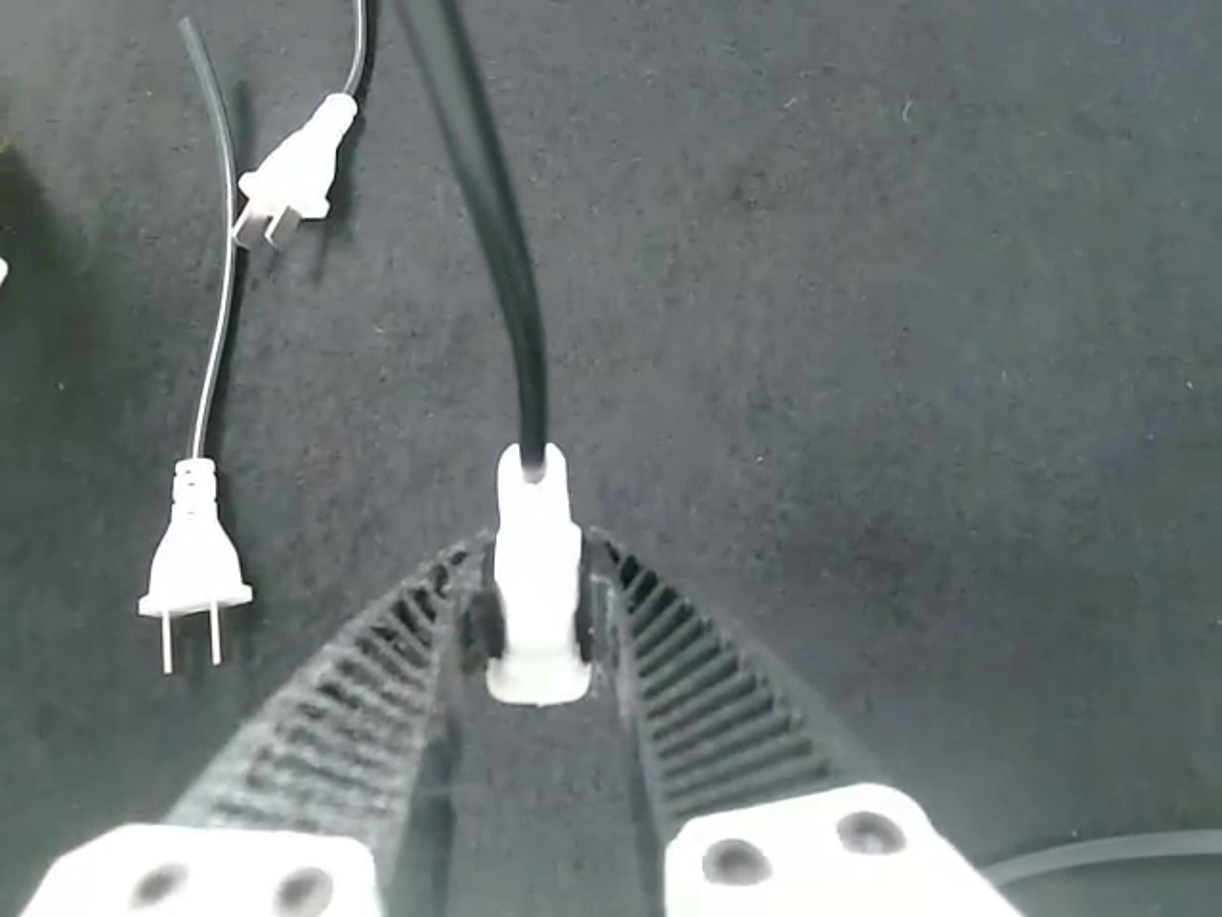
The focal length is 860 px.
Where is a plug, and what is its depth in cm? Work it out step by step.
Location: (193, 560)
Opposite edges: (155, 556), (243, 580)
Size in pixels = sqrt((243 - 155)^2 + (580 - 556)^2) = 91 px
Actual size: about 2.2 cm
Distance = focal length * actual size / size in pixels = 860 * 2.2 / 91 = 20.8 cm
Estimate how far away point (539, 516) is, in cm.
12.3
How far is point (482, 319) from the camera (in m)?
0.230
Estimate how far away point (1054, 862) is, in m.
0.186
